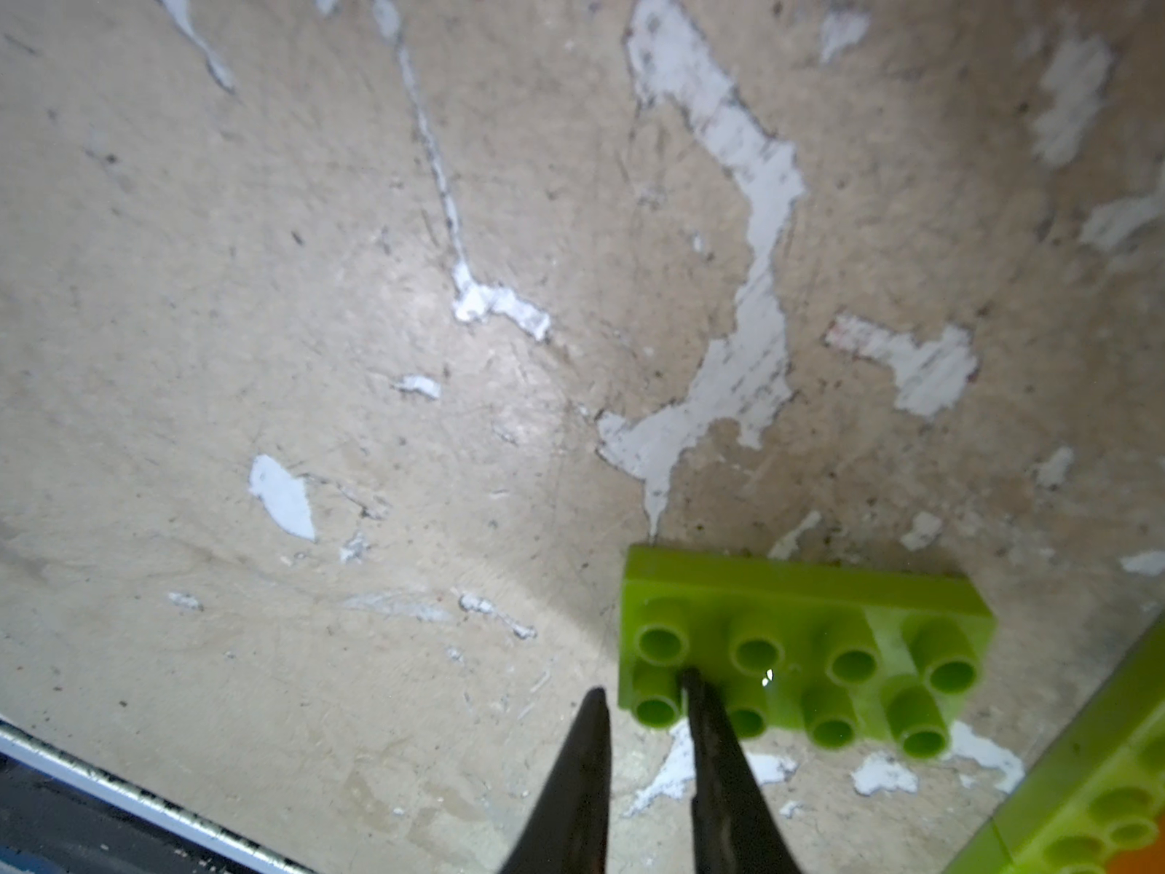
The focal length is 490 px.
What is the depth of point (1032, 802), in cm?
10.7
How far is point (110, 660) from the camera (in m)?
0.121
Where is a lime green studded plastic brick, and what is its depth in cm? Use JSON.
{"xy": [836, 653], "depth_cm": 8.1}
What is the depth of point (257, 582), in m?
0.106
